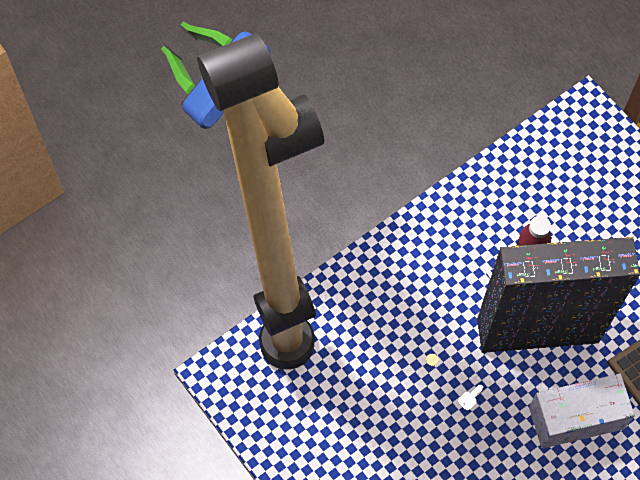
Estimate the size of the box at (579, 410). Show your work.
Real size ≈ 14.1 cm
Edge pixels: (533, 422), (628, 399)
Apparent size = √((628 - 533)² + (422 - 399)²) = 98 px
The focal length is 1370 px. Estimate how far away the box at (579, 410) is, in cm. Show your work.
Distance from the camera = focal length · real size / apparent size = 1370 · 14.1 / 98 = 197.1 cm
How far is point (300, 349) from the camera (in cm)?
205.3
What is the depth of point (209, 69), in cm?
145.3
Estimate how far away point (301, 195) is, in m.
2.934
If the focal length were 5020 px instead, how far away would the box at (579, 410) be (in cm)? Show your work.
Distance from the camera = focal length · real size / apparent size = 5020 · 14.1 / 98 = 722.3 cm
